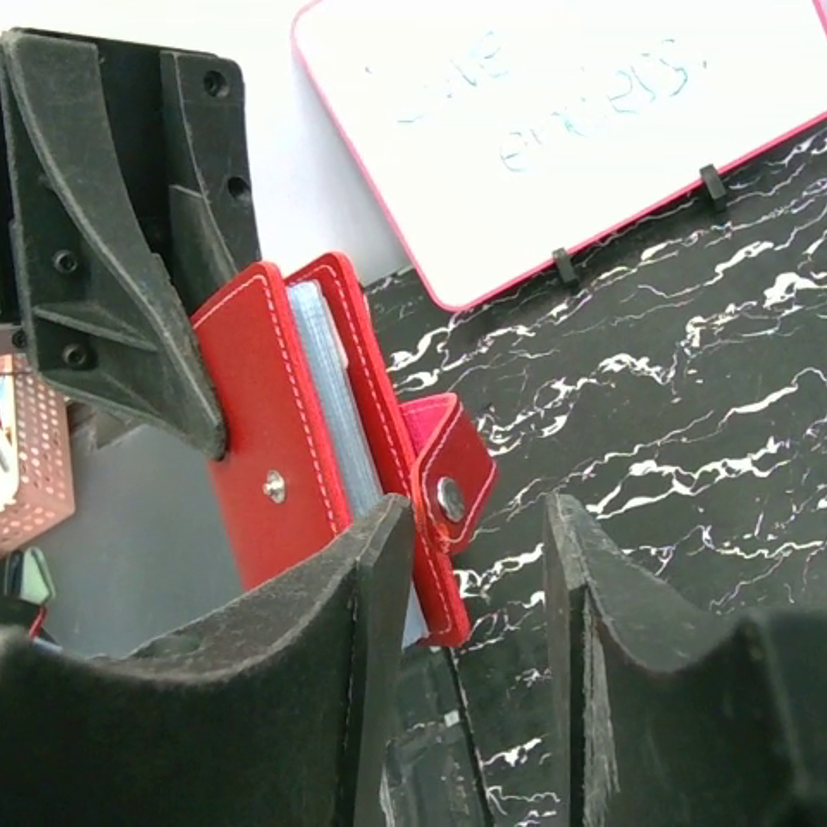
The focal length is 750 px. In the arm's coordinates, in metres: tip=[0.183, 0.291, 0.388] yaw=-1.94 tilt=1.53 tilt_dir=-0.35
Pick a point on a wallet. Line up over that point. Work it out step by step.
Wallet: at (276, 472)
Spot straight below the gripper: (741, 814)
Offset right in the image ≈ -0.057 m
Offset up in the image ≈ 0.027 m
Image right, in the arm's axes = (cos(yaw), sin(yaw)) = (cos(-1.94), sin(-1.94)) = (-0.361, -0.933)
Image up, in the arm's axes = (-sin(yaw), cos(yaw)) = (0.933, -0.361)
Move = offset right × image right + offset up × image up = -0.057 × (-0.361, -0.933) + 0.027 × (0.933, -0.361) = (0.046, 0.043) m
New position = tip + move = (0.183, 0.291) + (0.046, 0.043) = (0.229, 0.334) m
Length of the move = √(0.046² + 0.043²) = 0.063 m
Lined up before the move (within 0.02 m)? 0.063 ≥ 0.02, so no
